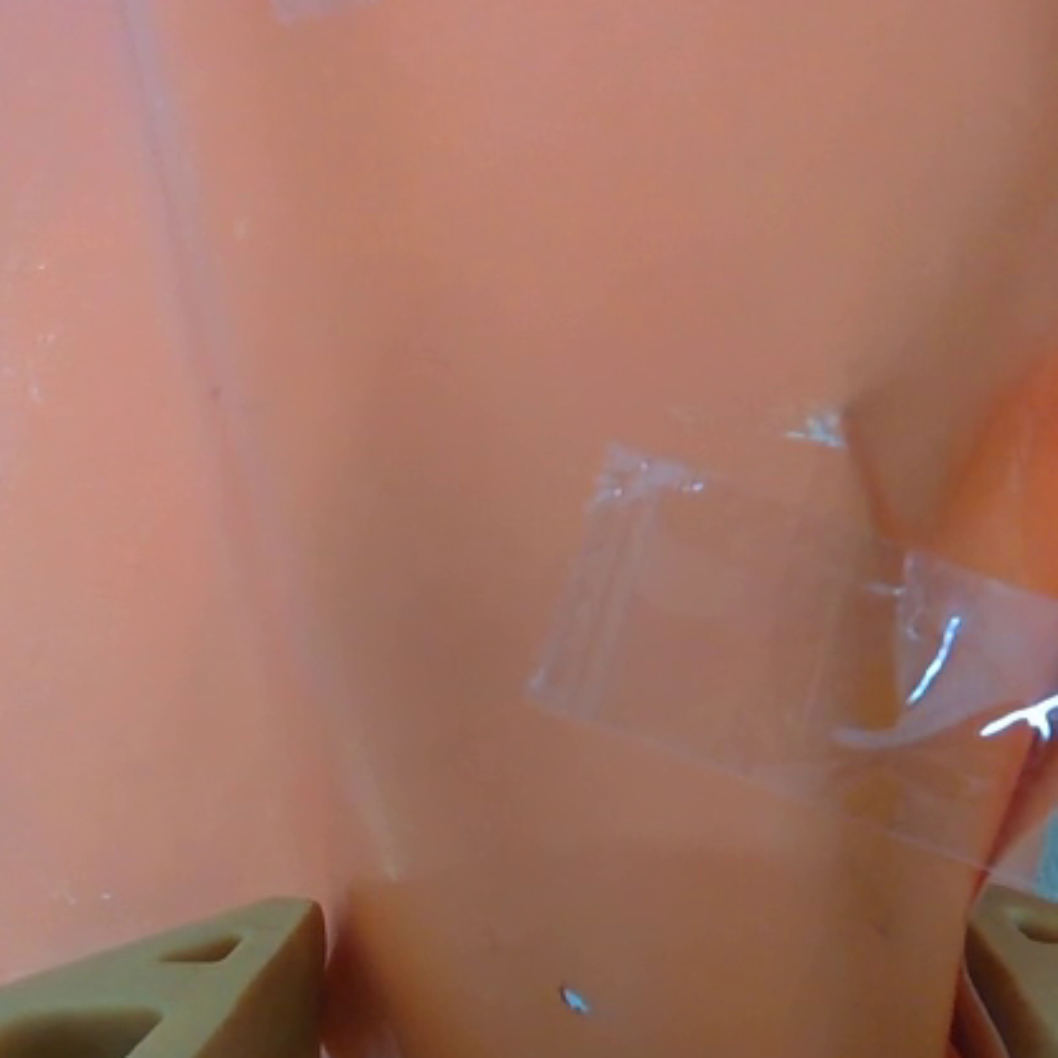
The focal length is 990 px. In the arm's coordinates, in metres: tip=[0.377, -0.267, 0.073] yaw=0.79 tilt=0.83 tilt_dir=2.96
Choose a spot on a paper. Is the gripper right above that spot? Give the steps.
Paper: pixel (445, 351)
Spot straight below the gripper: (619, 932)
Gap right in the image ≈ -0.005 m
Gap up in the image ≈ 0.052 m
Image right, in the arm's axes = (cos(yaw), sin(yaw)) = (cos(0.79), sin(0.79)) = (0.704, 0.710)
Image up, in the arm's axes = (-sin(yaw), cos(yaw)) = (-0.710, 0.704)
Move = gap right * image right + gap up * image up = -0.005 * (0.704, 0.710) + 0.052 * (-0.710, 0.704) = (-0.040, 0.033) m
Target = tip + move = (0.377, -0.267) + (-0.040, 0.033) = (0.337, -0.234) m
Length of the move = sqrt((-0.040)^2 + 0.033^2) = 0.052 m
Lined up (within 0.02 m)? 0.052 >= 0.02, so no
